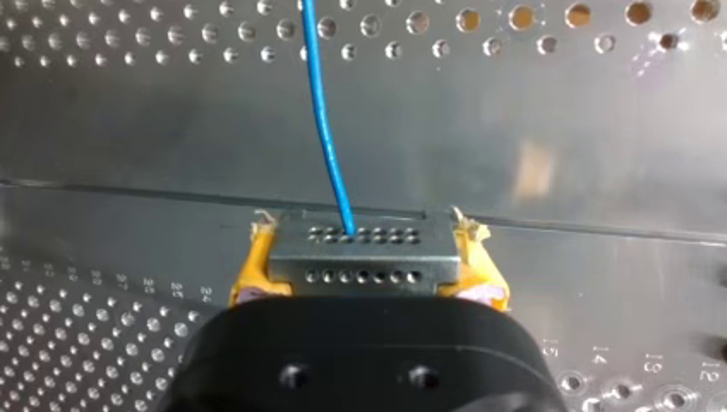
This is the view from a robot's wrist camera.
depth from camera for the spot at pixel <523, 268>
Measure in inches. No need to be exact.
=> 9 inches
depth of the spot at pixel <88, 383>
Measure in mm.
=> 343 millimeters
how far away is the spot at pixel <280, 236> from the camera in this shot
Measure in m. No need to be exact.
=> 0.12 meters
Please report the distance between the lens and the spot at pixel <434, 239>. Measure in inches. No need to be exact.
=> 5 inches
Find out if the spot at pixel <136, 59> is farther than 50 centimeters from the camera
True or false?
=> False
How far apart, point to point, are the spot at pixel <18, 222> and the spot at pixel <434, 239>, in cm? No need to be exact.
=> 31 centimeters
